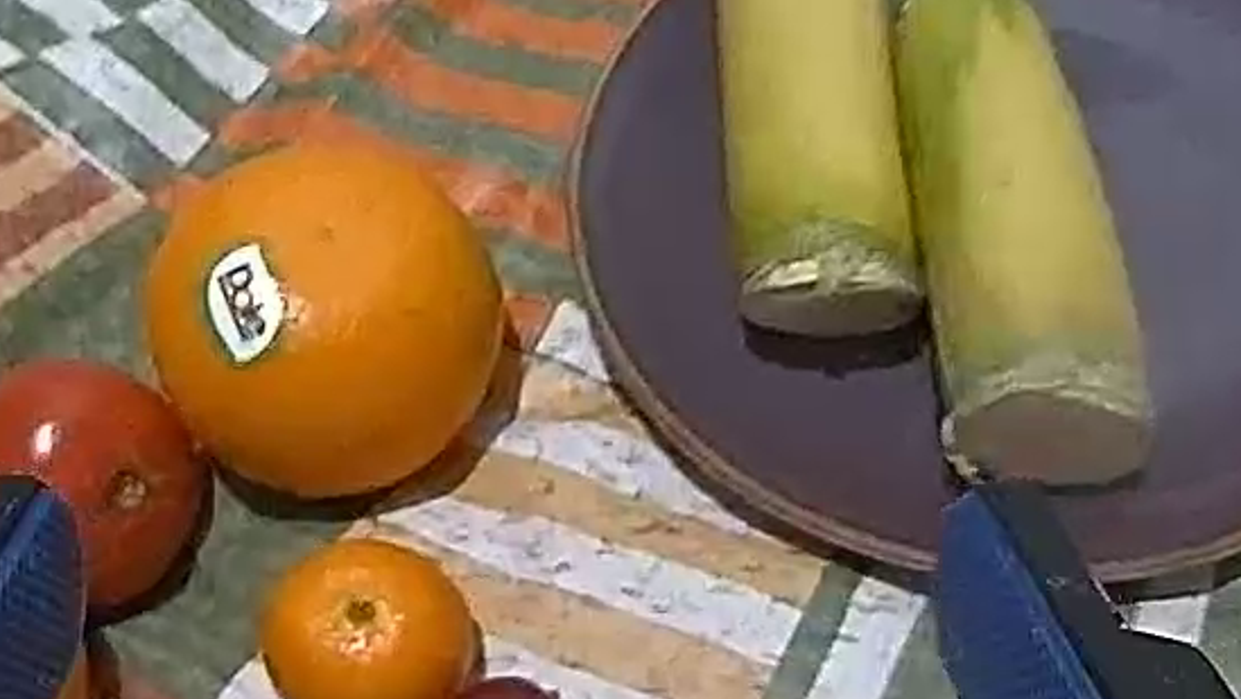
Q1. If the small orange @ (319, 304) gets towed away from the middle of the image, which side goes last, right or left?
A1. right

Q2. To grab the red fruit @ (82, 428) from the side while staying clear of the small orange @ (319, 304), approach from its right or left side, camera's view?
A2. left

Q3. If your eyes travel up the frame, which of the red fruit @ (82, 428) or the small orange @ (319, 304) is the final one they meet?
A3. the small orange

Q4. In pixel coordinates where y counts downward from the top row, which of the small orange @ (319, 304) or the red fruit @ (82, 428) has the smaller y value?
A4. the small orange

